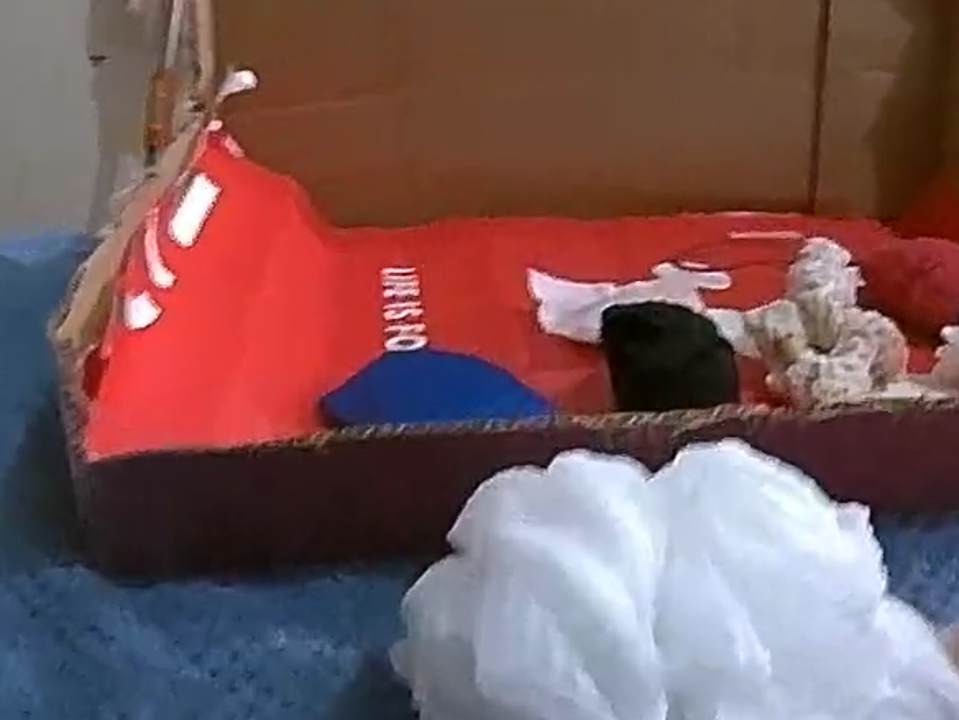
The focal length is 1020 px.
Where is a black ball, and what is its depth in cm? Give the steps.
Location: (662, 354)
Opposite edges: (604, 360), (735, 351)
Span in pixels = √((735 - 604)² + (360 - 351)²) = 131 px
Actual span ≈ 3.7 cm
Depth = focal length × actual span / span in pixels = 1020 × 3.7 / 131 = 28.8 cm
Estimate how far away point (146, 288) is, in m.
0.281
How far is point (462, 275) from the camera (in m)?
0.396
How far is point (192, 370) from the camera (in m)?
0.271
